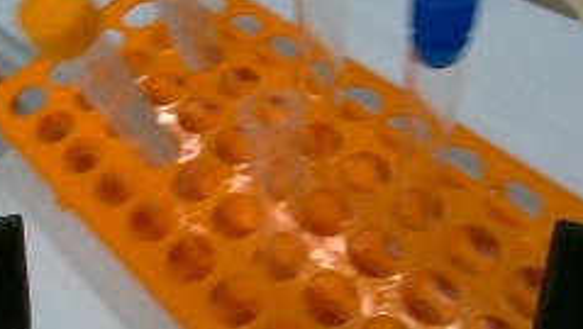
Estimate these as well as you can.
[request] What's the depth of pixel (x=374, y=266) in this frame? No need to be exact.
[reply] approximately 18 cm
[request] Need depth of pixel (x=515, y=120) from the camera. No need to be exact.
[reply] approximately 26 cm
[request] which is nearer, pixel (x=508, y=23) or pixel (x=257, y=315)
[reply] pixel (x=257, y=315)
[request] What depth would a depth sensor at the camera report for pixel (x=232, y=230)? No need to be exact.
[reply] approximately 19 cm
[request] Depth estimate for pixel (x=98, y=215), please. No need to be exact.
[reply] approximately 19 cm
